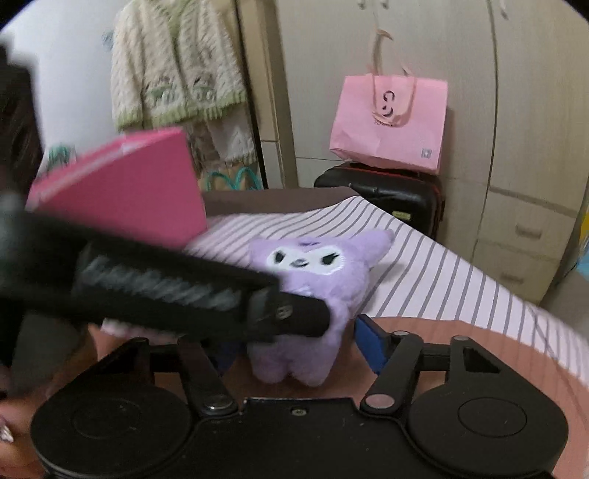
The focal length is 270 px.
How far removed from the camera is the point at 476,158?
0.641 metres

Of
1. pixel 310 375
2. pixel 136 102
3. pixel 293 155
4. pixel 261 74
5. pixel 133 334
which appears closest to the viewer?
pixel 310 375

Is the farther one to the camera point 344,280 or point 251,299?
point 344,280

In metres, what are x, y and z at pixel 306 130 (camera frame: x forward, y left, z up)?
(0.910, -0.031, 0.470)

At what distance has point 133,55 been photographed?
25.76 inches

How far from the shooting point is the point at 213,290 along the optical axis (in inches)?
2.74

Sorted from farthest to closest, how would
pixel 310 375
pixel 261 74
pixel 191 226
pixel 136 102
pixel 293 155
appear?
pixel 293 155, pixel 261 74, pixel 136 102, pixel 191 226, pixel 310 375

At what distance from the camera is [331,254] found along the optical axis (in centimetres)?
16.5

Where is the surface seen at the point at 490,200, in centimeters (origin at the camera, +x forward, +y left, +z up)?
(68.4, -59.4, 18.6)

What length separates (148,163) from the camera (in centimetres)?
20.3

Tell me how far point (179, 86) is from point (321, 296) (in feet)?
3.508

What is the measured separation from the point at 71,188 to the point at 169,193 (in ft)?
0.315

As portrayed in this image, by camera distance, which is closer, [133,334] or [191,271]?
[191,271]

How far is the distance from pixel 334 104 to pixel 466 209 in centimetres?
54.6

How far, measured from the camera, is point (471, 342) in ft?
0.264

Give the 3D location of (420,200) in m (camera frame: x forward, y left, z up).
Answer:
(0.623, -0.304, 0.150)

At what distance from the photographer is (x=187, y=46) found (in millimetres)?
774

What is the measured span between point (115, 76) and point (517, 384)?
3.913 feet

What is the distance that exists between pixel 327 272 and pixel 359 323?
0.034 m

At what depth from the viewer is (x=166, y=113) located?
836mm

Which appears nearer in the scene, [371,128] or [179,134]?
[179,134]

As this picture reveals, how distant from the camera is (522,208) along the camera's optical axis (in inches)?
24.64

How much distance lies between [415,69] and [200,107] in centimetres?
80.3
